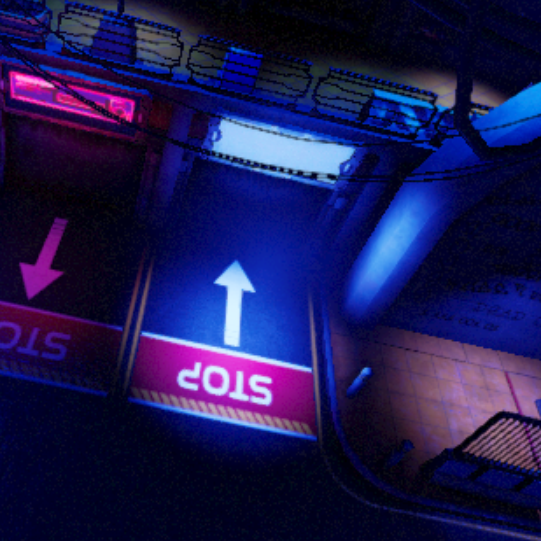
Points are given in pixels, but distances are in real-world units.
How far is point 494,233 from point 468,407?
4480 millimetres

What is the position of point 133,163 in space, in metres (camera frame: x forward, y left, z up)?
(15.04, 3.85, 3.02)

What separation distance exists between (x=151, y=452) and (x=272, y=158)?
7273 millimetres

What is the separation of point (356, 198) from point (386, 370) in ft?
14.5

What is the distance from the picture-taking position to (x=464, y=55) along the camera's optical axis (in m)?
2.69

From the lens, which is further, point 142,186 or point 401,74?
point 401,74

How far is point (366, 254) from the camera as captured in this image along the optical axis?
48.9 ft

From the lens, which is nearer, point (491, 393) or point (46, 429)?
point (46, 429)

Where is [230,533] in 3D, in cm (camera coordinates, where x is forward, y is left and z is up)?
(1139, 87, -498)

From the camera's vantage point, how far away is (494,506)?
13.6 metres

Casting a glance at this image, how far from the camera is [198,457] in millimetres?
12112

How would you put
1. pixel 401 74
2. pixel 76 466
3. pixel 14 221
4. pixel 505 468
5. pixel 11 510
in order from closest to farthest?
pixel 11 510
pixel 76 466
pixel 505 468
pixel 14 221
pixel 401 74

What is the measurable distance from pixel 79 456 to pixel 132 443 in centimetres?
109

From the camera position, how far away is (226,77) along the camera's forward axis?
13.2m

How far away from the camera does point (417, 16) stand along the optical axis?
17.7 metres

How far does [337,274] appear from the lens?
16.9 m

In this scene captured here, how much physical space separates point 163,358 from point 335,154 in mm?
6353

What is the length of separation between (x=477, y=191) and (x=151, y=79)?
7.46 meters

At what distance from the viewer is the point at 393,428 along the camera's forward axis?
14.0m

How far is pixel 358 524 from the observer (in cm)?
1244

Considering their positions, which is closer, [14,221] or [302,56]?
[14,221]

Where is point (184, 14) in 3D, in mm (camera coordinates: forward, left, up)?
(15870, 2585, 7686)

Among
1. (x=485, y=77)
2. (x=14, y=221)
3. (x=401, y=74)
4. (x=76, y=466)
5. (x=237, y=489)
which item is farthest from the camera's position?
(x=485, y=77)
